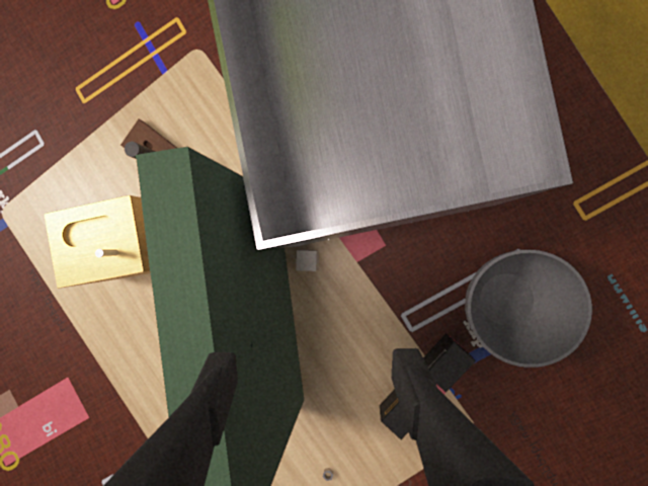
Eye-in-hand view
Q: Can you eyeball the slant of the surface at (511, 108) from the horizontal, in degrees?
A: 90
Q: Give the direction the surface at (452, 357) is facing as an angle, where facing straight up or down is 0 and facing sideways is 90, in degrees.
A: 0
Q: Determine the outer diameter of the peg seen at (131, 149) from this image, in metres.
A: 0.014
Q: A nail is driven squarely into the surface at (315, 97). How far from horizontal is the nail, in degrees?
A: 90
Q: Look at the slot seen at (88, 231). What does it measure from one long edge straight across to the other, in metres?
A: 0.022
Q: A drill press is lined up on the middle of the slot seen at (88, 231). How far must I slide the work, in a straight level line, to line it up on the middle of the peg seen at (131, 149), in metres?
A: 0.078
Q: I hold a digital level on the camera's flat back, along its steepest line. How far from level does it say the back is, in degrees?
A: 7
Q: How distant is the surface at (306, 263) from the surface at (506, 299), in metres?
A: 0.193
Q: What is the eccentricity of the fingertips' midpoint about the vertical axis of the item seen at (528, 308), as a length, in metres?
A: 0.154
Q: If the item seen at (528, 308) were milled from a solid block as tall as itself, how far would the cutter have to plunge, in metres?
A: 0.047
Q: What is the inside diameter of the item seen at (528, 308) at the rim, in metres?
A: 0.091
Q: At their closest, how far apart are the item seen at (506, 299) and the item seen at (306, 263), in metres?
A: 0.136
